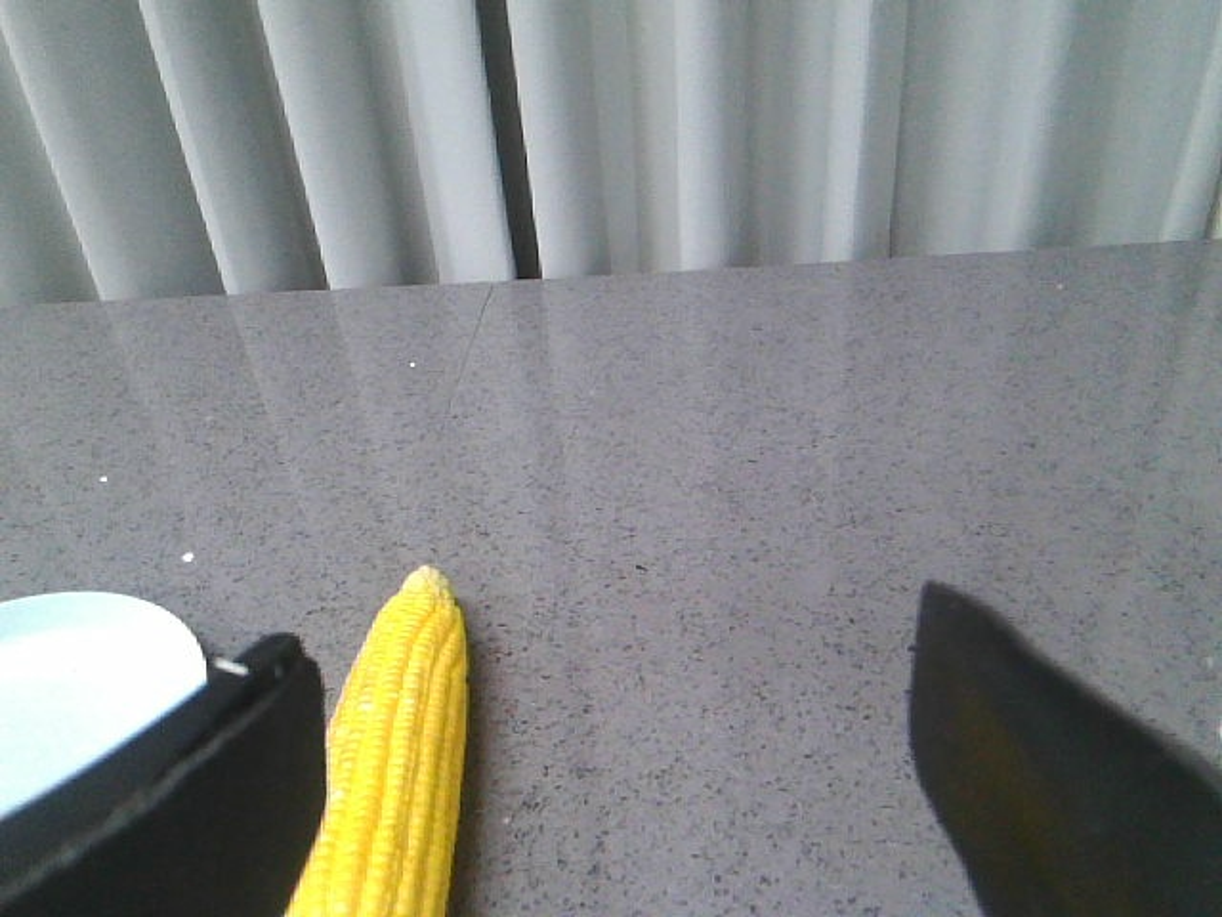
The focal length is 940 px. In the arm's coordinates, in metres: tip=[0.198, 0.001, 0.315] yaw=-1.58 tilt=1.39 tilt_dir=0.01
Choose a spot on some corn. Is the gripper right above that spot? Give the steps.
Corn: pixel (400, 746)
Where the gripper would land: below the image
Error right in the image ≈ -0.089 m
Error up in the image ≈ 0.133 m
Image right, in the arm's axes = (cos(yaw), sin(yaw)) = (cos(-1.58), sin(-1.58)) = (-0.009, -1.000)
Image up, in the arm's axes = (-sin(yaw), cos(yaw)) = (1.000, -0.009)
Move = error right × image right + error up × image up = -0.089 × (-0.009, -1.000) + 0.133 × (1.000, -0.009) = (0.134, 0.088) m
Goal = tip + move = (0.198, 0.001) + (0.134, 0.088) = (0.332, 0.089) m
Distance to move = √(0.134² + 0.088²) = 0.160 m
Lined up (within 0.02 m)? 0.160 ≥ 0.02, so no
